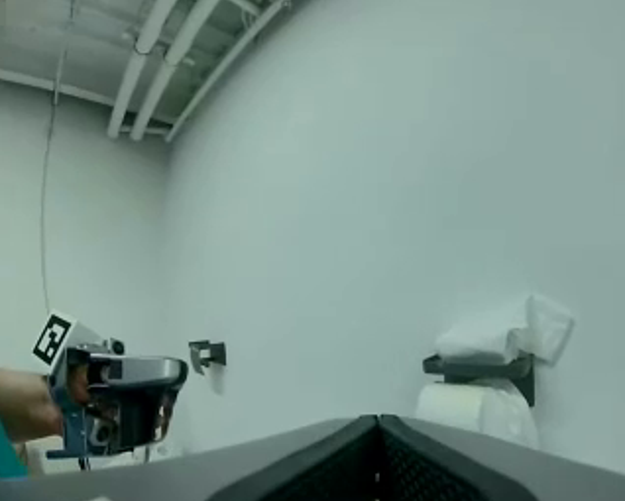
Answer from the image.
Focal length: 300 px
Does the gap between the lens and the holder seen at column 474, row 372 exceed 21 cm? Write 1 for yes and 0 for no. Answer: 1
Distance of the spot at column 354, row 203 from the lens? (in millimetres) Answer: 743 mm
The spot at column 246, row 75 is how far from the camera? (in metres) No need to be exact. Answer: 1.43 m
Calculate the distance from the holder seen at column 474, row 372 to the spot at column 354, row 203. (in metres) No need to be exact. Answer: 0.49 m
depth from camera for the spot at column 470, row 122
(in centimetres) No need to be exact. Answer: 52 cm
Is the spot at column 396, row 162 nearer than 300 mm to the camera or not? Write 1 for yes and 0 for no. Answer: 0
